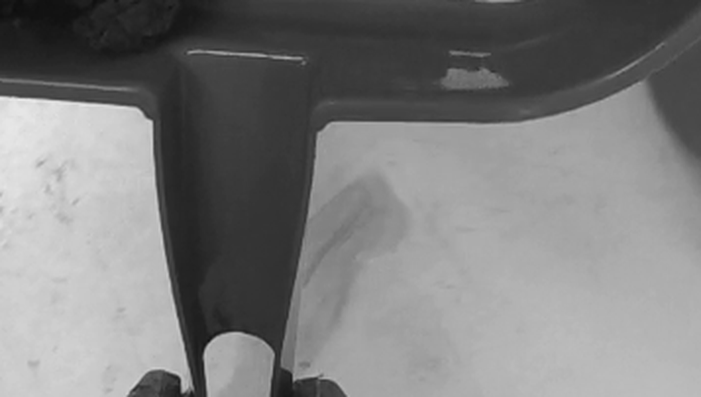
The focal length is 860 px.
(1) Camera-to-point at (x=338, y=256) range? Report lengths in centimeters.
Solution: From the look of it, the point at (x=338, y=256) is 35.5 centimetres from the camera.
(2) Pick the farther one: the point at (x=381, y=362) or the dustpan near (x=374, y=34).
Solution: Of the point at (x=381, y=362) and the dustpan near (x=374, y=34), the one sitting further away is the point at (x=381, y=362).
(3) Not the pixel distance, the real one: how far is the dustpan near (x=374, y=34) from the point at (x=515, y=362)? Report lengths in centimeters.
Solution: A straight line from the dustpan near (x=374, y=34) to the point at (x=515, y=362) would be 30.4 centimetres long.
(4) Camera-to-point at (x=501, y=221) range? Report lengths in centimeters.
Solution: Seen from the camera, the point at (x=501, y=221) lies at a depth of 38.2 centimetres.
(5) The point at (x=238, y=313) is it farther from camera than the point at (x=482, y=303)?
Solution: nope
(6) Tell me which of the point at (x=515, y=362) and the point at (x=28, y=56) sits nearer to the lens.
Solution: In the comparison between the point at (x=515, y=362) and the point at (x=28, y=56), the closer to the camera is the point at (x=28, y=56).
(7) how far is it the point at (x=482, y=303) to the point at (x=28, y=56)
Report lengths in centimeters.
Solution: The 3D distance between the point at (x=482, y=303) and the point at (x=28, y=56) comes to 30.7 centimetres.
